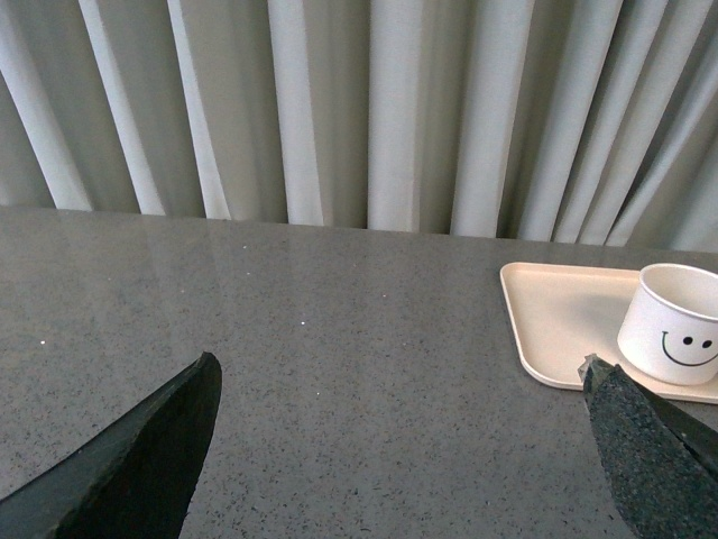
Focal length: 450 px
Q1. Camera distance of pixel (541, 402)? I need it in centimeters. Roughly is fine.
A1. Pixel (541, 402) sits about 40 cm away.

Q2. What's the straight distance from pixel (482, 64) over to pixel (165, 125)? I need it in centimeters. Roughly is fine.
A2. 46 cm

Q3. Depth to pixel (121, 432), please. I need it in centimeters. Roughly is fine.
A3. The depth is 7 cm.

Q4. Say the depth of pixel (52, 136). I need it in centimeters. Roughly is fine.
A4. Its depth is about 68 cm.

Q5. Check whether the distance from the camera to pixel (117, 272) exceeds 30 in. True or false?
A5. false

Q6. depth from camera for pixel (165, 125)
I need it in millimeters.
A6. I'd estimate 670 mm.

